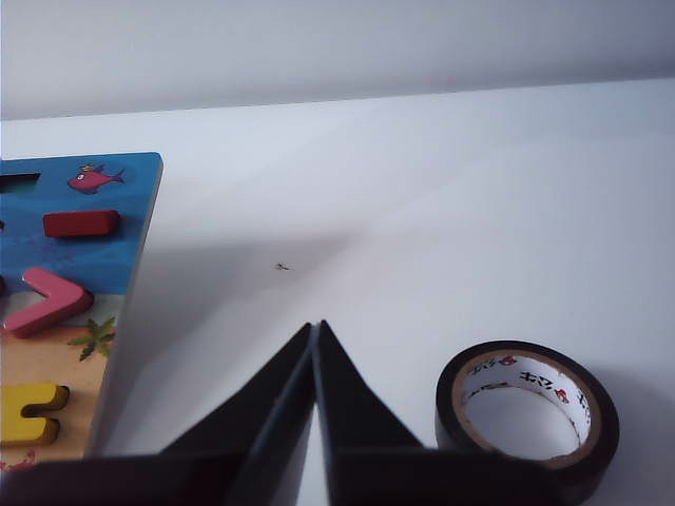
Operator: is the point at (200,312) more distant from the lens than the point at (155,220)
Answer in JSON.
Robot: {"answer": false}
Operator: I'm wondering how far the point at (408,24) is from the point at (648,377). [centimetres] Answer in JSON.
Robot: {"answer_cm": 42.9}
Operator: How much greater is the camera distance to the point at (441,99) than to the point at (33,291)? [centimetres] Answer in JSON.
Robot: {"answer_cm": 28.5}
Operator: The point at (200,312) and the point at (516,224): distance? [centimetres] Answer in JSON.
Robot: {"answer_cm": 20.7}
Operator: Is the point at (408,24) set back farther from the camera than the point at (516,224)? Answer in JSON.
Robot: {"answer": true}
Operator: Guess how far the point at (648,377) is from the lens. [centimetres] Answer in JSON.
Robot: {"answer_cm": 21.3}
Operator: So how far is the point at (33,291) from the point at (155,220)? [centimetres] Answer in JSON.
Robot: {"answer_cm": 12.4}
